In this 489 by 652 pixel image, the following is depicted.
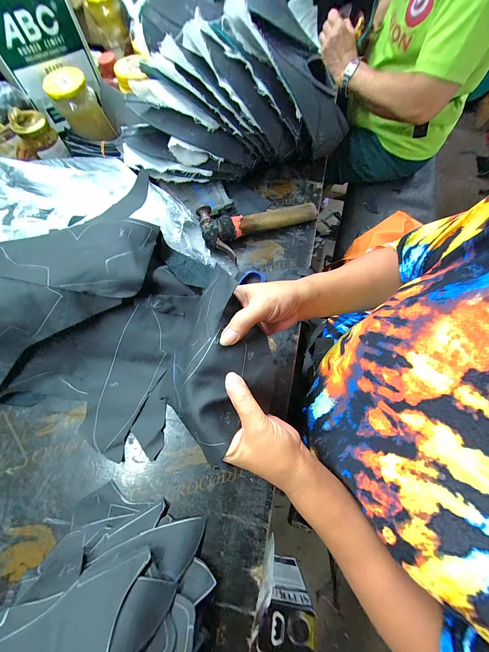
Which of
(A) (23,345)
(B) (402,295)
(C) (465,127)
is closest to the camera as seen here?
(B) (402,295)

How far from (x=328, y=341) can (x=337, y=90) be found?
2.316 ft

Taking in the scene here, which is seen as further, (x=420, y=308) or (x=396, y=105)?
(x=396, y=105)

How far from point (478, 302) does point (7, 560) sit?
0.575 m

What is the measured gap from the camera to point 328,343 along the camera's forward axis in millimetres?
405

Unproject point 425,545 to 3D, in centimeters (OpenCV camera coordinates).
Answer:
(12.3, 15.0, 15.8)

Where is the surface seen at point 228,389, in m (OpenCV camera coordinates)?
(-0.016, 0.064, 0.233)

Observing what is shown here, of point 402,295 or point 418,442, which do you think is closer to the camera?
point 418,442

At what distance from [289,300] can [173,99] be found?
0.394 meters

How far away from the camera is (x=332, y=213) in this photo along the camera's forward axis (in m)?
1.408

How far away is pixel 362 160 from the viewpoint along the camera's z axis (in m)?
0.748

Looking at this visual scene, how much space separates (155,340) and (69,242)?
0.172 metres

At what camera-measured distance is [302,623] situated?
64.5 cm

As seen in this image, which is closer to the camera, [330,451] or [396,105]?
[330,451]

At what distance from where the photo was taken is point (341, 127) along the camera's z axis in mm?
472

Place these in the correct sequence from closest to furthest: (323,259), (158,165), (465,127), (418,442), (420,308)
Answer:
(418,442), (420,308), (158,165), (323,259), (465,127)

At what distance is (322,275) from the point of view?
31.1 cm

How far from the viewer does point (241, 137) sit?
416 mm

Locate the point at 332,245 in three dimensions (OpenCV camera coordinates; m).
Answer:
(0.502, -0.461, 1.328)

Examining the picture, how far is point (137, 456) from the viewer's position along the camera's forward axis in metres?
0.325

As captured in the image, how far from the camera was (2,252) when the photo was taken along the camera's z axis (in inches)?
11.85

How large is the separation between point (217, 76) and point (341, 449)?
0.560 metres

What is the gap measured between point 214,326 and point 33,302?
0.815ft
